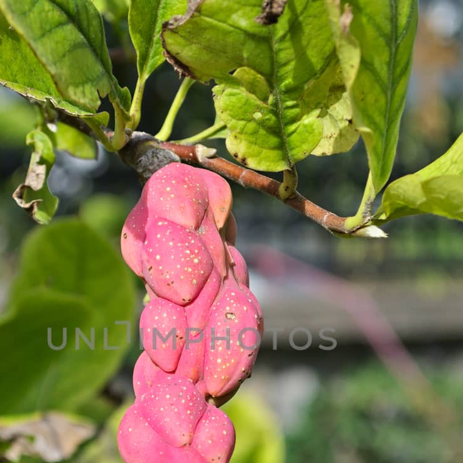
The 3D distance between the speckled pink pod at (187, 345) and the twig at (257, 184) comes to 5 cm.
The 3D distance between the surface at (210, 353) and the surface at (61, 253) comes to 16 cm.
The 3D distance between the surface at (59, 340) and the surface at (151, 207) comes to 14 cm.
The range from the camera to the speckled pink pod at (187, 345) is 27 cm.
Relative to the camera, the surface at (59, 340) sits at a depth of 41 cm.
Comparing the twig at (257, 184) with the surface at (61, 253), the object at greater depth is the surface at (61, 253).
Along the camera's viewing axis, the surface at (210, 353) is 27 cm out.
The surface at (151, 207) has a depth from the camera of 28 cm.
